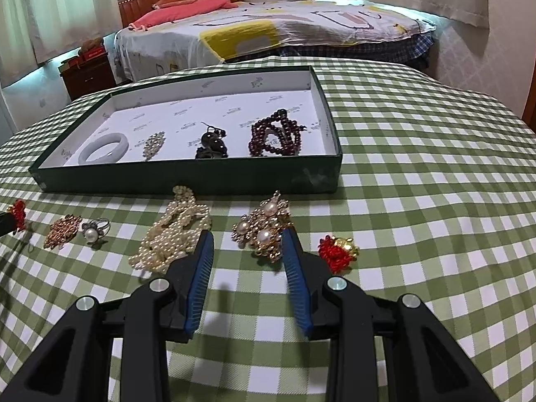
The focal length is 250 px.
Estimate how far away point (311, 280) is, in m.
0.081
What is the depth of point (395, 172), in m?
0.188
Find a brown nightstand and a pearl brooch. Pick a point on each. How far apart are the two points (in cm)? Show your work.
Brown nightstand: pixel (92, 76), depth ≈ 175.7 cm
Pearl brooch: pixel (259, 229), depth ≈ 15.1 cm
Gap in the image plane ≈ 158.3 cm
Depth gap = 175.7 − 15.1 = 160.6 cm
Total distance = √(gap in the image plane² + depth gap²) = √(158.3² + 160.6²) = 225.5 cm
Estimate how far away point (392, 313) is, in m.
0.064
